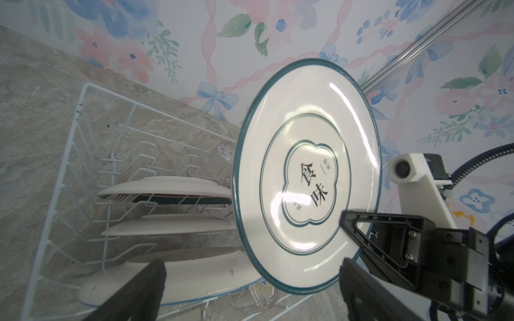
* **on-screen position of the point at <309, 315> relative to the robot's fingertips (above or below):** below
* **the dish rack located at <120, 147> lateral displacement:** 10 inches to the left
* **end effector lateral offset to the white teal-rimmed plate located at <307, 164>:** 2 inches to the right
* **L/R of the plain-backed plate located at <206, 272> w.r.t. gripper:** left
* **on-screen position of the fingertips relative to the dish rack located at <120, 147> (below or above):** below
